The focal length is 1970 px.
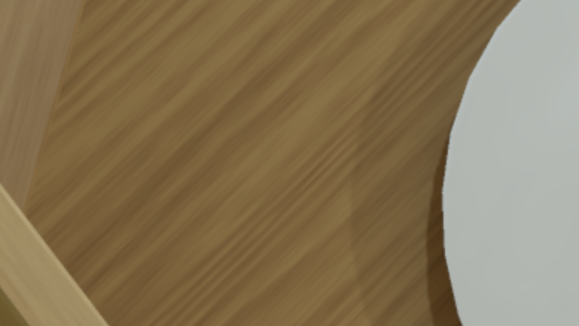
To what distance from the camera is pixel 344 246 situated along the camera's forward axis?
0.739m

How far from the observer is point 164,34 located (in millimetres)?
754

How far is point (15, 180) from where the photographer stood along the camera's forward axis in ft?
2.362

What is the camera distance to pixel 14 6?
2.419 feet
